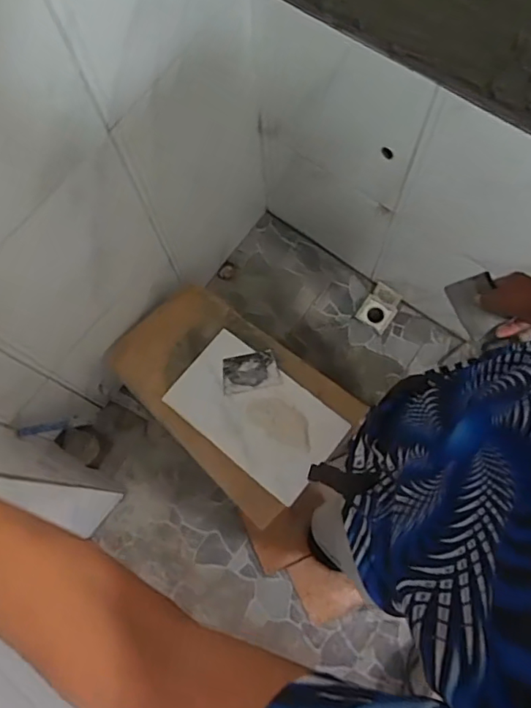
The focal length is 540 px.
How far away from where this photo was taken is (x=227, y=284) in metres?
1.594

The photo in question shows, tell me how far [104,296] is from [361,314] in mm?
761

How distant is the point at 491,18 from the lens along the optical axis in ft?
2.534

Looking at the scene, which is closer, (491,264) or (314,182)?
(491,264)

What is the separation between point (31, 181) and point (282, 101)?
1.993 feet

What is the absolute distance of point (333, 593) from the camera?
1.311 m

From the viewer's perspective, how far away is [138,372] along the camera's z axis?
4.186ft

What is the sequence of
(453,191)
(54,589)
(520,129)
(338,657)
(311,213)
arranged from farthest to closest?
(311,213) → (338,657) → (453,191) → (520,129) → (54,589)

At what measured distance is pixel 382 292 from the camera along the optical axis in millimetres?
1555

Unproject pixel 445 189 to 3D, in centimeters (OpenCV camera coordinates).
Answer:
(36.7, -33.4, 110.1)

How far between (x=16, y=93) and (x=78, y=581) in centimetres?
59.7

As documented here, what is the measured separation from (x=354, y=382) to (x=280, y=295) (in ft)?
1.109

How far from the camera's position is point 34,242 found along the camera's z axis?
0.923m

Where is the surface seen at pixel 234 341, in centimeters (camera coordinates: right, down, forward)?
(-7.3, -2.8, 127.6)

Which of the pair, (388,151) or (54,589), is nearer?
(54,589)

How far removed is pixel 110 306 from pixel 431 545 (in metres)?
0.960

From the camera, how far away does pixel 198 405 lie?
122.4 cm

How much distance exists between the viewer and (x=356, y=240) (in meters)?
1.449

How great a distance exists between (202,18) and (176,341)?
672mm

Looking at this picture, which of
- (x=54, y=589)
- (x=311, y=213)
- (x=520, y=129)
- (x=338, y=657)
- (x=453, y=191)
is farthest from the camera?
(x=311, y=213)

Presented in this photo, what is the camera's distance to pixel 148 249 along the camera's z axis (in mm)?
1184

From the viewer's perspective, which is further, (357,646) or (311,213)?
(311,213)

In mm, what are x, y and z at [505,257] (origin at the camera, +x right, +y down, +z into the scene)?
(508, -203, 1143)
